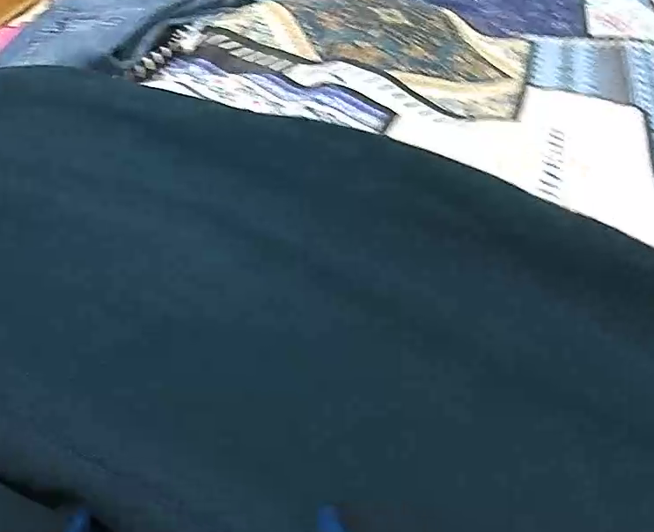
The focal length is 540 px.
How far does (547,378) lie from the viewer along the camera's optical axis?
0.146 m

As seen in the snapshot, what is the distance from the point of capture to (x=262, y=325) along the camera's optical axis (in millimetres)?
146

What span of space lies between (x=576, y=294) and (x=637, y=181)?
157 mm

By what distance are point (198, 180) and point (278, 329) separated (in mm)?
77

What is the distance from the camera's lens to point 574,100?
1.198 feet

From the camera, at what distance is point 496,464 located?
122mm

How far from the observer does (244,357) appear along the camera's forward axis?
13.6 cm

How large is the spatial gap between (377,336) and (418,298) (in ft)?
0.068

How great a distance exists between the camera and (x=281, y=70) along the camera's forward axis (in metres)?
0.360

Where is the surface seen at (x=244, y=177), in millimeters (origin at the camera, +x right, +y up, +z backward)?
(-29, 33, -198)

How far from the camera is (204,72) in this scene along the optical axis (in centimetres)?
35.4

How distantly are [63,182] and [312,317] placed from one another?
112 mm

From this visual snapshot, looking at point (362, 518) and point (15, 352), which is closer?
point (362, 518)

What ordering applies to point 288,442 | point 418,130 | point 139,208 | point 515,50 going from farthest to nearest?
point 515,50 > point 418,130 > point 139,208 > point 288,442

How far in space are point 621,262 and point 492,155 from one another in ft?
0.448

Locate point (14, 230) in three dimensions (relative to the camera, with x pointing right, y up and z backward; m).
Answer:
(-0.105, 0.016, -0.165)

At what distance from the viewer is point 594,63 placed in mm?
419

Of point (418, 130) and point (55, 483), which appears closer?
point (55, 483)

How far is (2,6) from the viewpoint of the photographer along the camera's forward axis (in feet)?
2.333

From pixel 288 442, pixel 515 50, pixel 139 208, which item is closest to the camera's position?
pixel 288 442

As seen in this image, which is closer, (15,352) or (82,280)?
(15,352)

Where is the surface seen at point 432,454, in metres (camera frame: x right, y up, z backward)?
(0.026, -0.043, -0.122)

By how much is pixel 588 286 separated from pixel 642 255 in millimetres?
35
